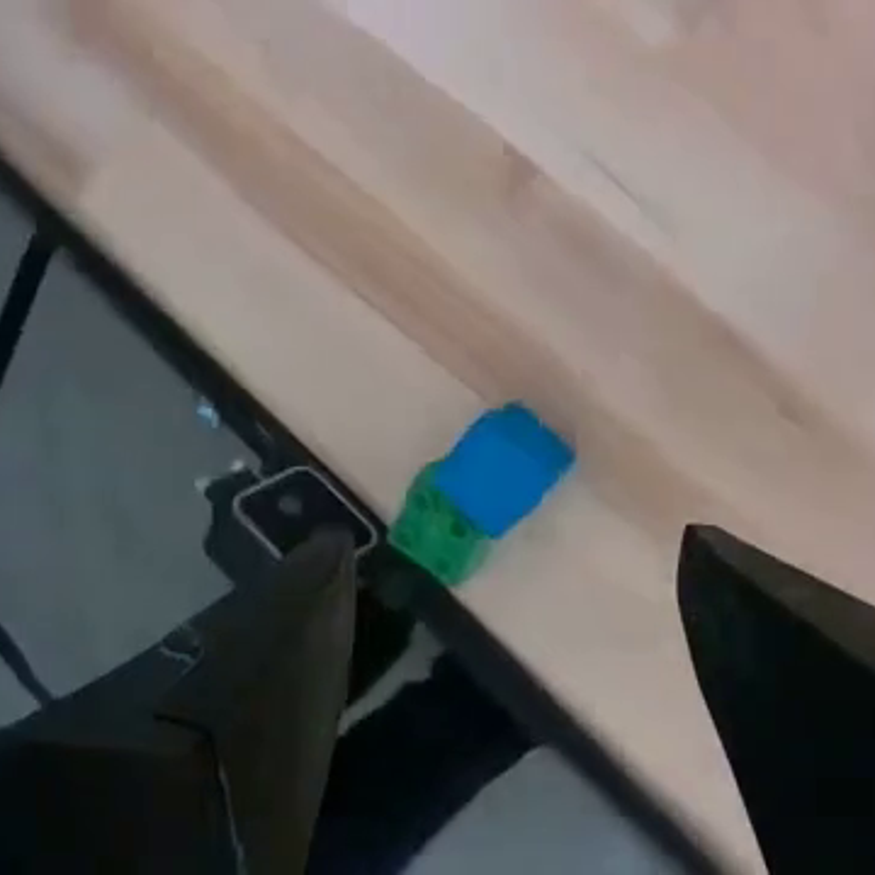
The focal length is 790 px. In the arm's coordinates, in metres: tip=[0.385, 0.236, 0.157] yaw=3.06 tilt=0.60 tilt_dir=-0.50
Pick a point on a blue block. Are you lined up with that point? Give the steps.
Blue block: pixel (504, 463)
Where the gripper would land if it went straight down: (765, 441)
Error right in the picture ~ -0.073 m
Error up in the picture ~ -0.009 m
Picture right, in the arm's axes = (cos(yaw), sin(yaw)) = (cos(3.06), sin(3.06)) = (-0.997, 0.082)
Picture up, in the arm's axes = (-sin(yaw), cos(yaw)) = (-0.082, -0.997)
Move = error right * picture right + error up * picture up = -0.073 * (-0.997, 0.082) + (-0.009) * (-0.082, -0.997) = (0.074, 0.003) m
New position = tip + move = (0.385, 0.236) + (0.074, 0.003) = (0.459, 0.239) m
Distance to move = sqrt(0.074**2 + 0.003**2) = 0.074 m
Lined up (within 0.02 m)? 0.074 >= 0.02, so no
